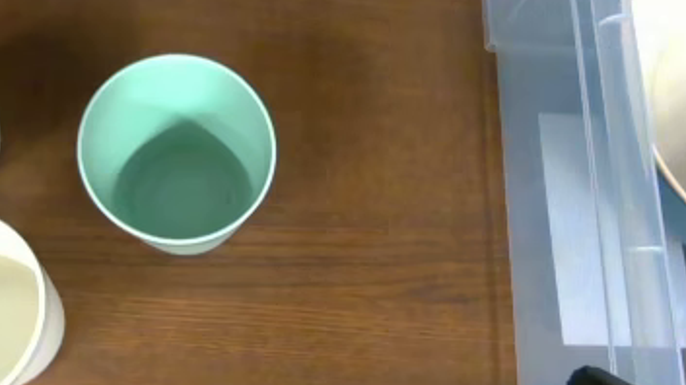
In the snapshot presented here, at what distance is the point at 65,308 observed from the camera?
0.962 ft

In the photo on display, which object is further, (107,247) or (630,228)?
(107,247)

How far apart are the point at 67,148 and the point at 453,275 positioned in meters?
0.211

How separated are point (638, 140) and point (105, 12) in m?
0.273

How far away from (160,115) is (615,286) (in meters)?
0.200

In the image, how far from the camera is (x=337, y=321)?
316 millimetres

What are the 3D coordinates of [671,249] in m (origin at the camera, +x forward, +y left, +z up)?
(0.358, -0.173, -0.030)

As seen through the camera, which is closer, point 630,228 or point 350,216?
point 630,228

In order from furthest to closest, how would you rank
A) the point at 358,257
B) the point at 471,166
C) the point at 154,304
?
1. the point at 471,166
2. the point at 358,257
3. the point at 154,304

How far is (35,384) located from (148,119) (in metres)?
0.135

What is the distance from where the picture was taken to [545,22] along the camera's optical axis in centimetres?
32.7

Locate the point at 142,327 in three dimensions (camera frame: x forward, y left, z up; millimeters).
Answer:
(297, 97, -65)

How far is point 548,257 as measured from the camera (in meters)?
0.345

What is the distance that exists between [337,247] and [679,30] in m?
0.224

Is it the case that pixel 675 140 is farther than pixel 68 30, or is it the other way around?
pixel 675 140

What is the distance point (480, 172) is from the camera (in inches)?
13.88

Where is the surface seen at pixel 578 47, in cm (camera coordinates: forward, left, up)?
(26.0, -9.1, 5.7)

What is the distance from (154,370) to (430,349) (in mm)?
135

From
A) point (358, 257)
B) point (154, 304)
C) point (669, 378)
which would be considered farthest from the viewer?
point (358, 257)

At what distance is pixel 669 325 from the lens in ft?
0.670

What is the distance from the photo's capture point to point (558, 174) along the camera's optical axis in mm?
360

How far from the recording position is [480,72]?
0.371m

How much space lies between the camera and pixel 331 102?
0.349 m
